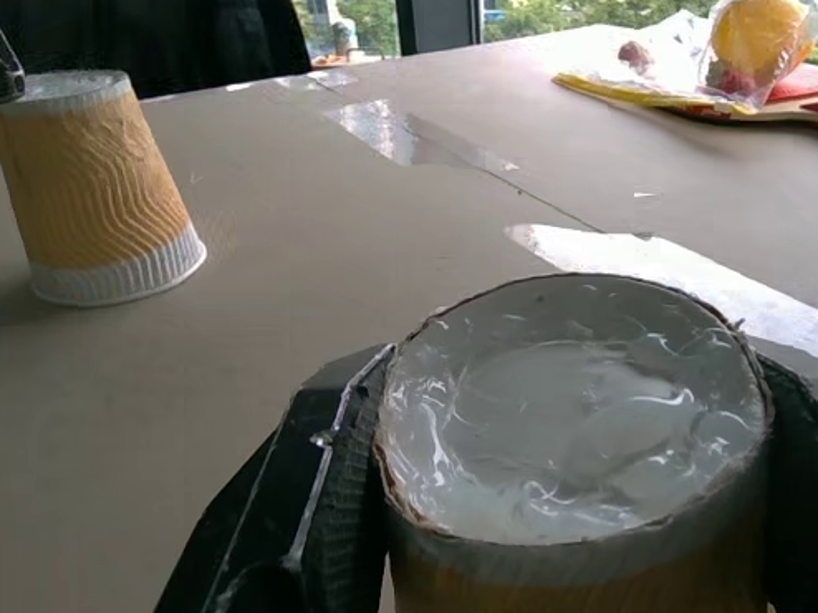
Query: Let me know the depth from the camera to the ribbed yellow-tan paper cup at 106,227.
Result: The distance between the lens and the ribbed yellow-tan paper cup at 106,227 is 27.4 cm.
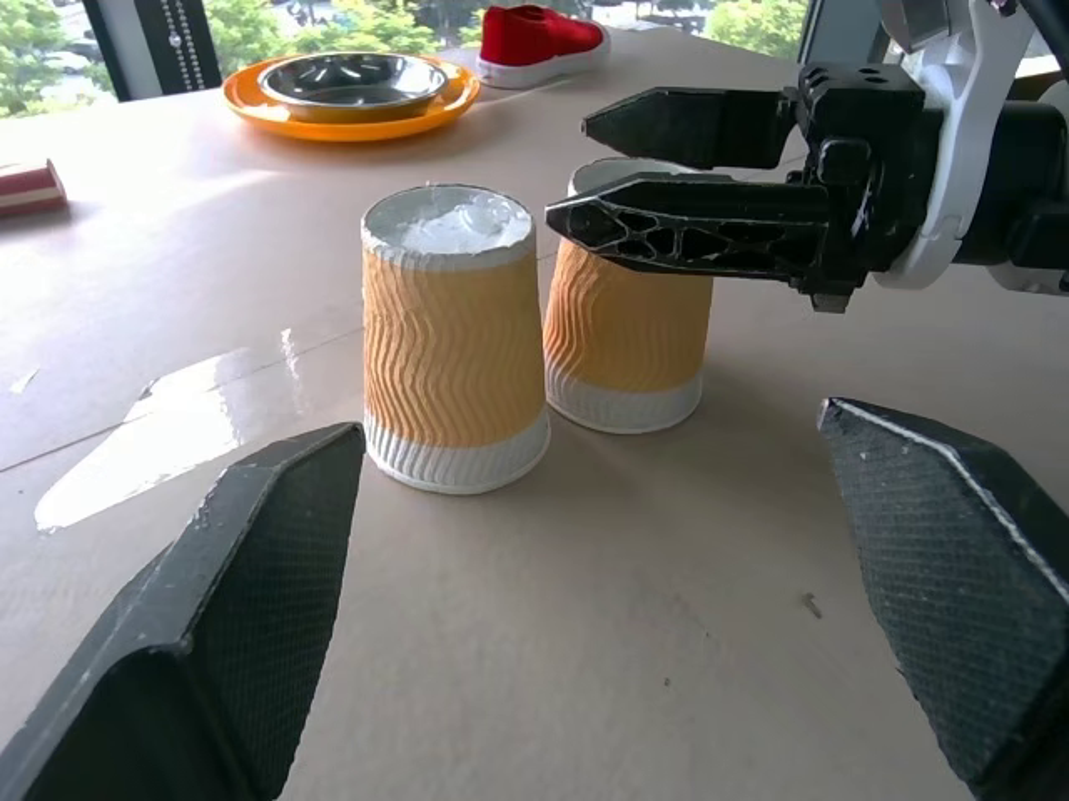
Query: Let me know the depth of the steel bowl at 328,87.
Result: The distance between the lens and the steel bowl at 328,87 is 56.8 cm.
